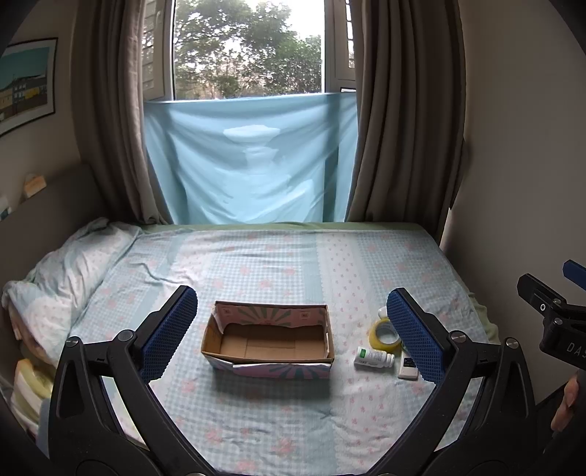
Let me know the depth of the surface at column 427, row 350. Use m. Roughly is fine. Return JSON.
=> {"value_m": 0.07}
